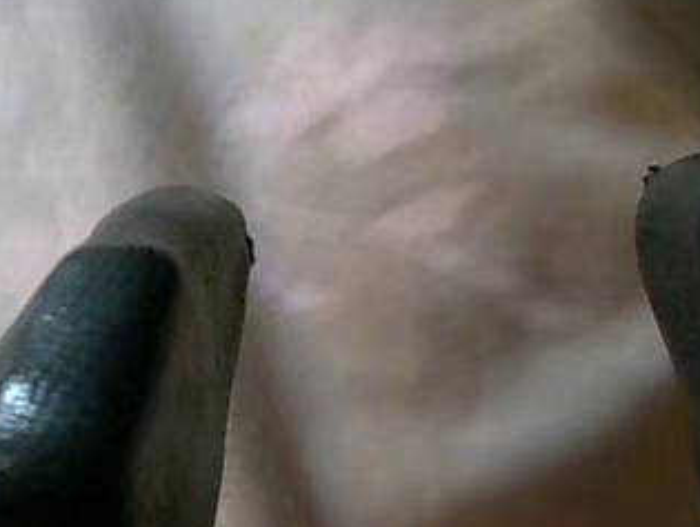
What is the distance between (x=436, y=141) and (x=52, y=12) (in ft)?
0.329

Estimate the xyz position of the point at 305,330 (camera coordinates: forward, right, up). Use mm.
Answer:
(163, -8, -12)

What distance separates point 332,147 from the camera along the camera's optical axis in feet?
0.602

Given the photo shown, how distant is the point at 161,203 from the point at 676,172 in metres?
0.051

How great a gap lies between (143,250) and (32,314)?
1.0cm

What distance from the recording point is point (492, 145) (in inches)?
7.22

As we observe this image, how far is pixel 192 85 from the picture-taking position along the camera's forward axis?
19.8 cm

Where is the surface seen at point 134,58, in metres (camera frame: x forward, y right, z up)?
(0.206, -0.047, 0.044)

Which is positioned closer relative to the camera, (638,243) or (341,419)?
(638,243)

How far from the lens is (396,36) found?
202mm

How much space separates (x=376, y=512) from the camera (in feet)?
0.486

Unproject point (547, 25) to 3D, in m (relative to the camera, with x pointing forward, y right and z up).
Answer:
(0.202, 0.044, 0.053)

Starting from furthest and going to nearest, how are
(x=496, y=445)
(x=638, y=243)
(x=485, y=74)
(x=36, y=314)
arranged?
(x=485, y=74) → (x=496, y=445) → (x=638, y=243) → (x=36, y=314)

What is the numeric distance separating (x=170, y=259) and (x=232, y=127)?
11.8cm

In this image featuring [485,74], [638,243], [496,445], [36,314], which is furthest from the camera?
[485,74]

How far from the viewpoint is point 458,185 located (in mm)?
178

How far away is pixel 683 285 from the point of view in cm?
8.6

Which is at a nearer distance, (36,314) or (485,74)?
(36,314)

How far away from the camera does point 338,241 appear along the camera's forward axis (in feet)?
0.562

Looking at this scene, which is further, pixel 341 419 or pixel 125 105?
pixel 125 105

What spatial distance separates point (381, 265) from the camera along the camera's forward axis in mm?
169

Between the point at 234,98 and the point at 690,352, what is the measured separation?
0.130 m

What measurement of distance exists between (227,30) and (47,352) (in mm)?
157
